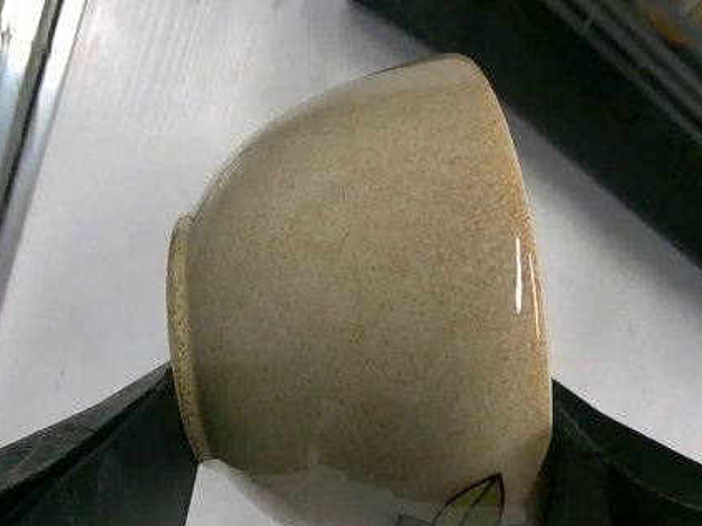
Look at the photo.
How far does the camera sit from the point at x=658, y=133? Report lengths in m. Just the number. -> 0.365
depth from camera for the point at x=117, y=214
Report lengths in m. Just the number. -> 0.323
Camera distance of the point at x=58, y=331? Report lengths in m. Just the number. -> 0.323
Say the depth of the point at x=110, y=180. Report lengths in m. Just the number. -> 0.321
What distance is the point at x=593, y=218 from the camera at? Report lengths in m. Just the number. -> 0.397
